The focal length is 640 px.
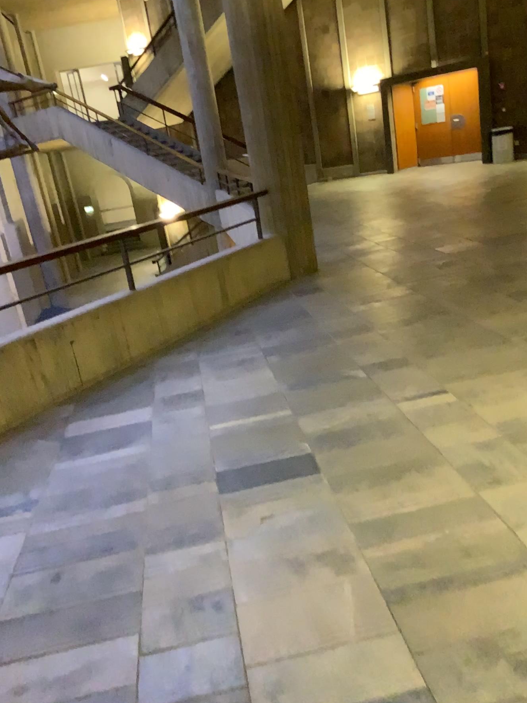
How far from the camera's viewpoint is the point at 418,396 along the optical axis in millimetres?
3256

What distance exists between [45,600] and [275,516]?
34.4 inches

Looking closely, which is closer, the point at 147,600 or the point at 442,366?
the point at 147,600

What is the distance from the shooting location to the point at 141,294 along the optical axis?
15.4ft

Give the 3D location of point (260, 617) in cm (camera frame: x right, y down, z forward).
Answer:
(-1, 82, 195)

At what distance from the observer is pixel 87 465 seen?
3.13 meters

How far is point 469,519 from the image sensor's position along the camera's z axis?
7.37 feet

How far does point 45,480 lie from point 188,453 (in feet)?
2.29

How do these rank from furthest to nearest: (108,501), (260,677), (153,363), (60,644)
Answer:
(153,363), (108,501), (60,644), (260,677)

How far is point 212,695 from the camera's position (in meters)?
1.69

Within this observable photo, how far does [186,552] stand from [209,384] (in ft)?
5.46

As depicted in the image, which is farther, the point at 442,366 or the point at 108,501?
the point at 442,366

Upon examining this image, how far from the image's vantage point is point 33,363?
393 cm

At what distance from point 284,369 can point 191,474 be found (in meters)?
1.22

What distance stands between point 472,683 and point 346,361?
2410 mm

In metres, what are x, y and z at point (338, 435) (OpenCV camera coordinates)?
(0.35, 0.40, 3.01)

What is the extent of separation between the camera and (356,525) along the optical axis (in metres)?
2.32

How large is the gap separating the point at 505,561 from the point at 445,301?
2966 mm

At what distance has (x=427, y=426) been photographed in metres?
2.94

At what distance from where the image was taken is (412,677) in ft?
5.43

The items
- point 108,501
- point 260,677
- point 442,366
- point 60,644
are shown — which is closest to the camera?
point 260,677

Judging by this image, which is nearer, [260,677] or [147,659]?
[260,677]

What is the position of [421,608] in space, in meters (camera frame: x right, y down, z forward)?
(0.46, 0.75, 1.88)
